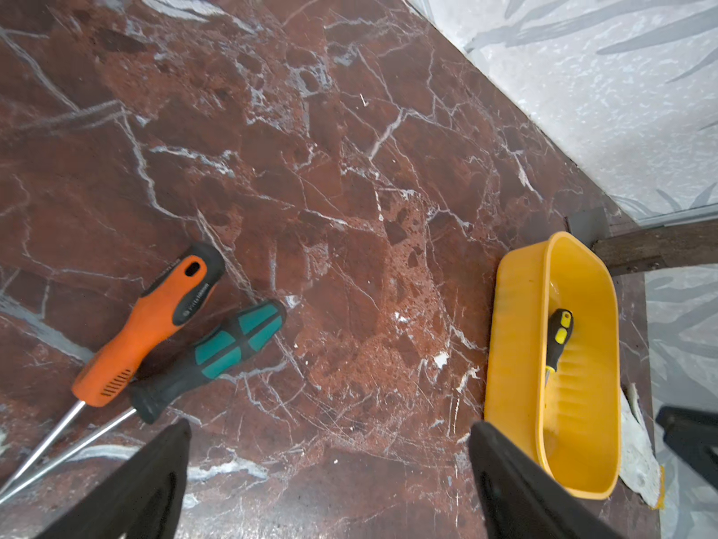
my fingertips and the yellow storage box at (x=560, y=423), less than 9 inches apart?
no
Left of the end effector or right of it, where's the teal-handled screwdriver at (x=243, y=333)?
Left, as far as I can tell.
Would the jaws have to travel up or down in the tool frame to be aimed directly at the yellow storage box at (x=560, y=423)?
In gripper coordinates, the vertical direction toward the yellow storage box at (x=560, y=423) is down.
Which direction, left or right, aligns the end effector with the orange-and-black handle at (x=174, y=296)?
I'd say left.
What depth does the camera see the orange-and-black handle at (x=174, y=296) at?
I'd say 6.8 inches.
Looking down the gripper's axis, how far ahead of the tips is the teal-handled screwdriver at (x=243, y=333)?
Close to 3.5 inches.
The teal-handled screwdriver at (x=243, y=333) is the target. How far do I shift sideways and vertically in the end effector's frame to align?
Shift 2.0 inches to the left and 1.2 inches down.
